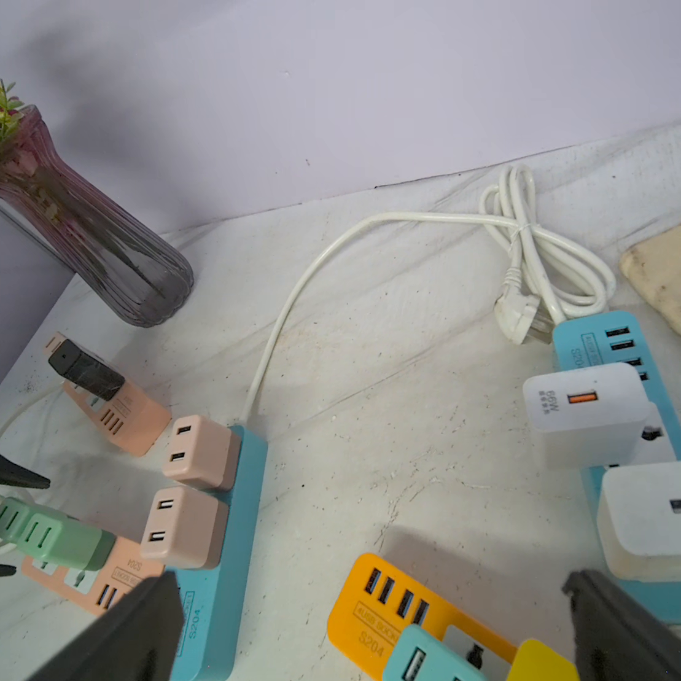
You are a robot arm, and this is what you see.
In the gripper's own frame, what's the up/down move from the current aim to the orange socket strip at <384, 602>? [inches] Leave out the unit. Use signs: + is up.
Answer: -5.0
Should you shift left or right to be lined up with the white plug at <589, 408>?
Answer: right
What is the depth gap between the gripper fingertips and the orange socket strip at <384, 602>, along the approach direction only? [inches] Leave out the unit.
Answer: 3.4
